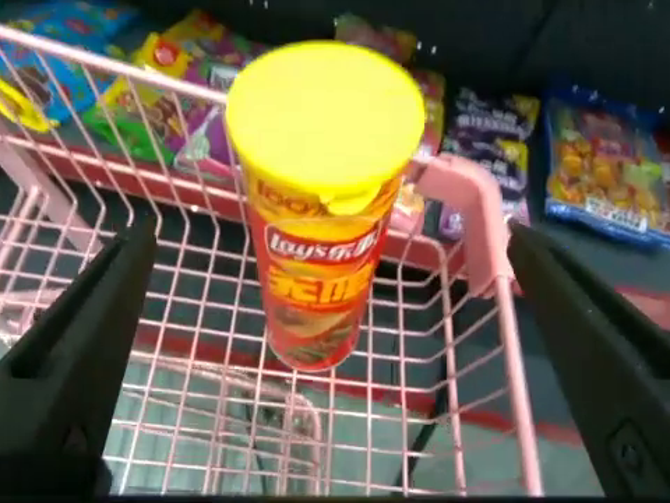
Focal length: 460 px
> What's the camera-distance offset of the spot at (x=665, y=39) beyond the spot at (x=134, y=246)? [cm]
48.4 centimetres.
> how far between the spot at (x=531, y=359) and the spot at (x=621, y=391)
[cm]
90.5 centimetres.
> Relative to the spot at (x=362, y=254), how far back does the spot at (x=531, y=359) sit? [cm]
71.2 centimetres.
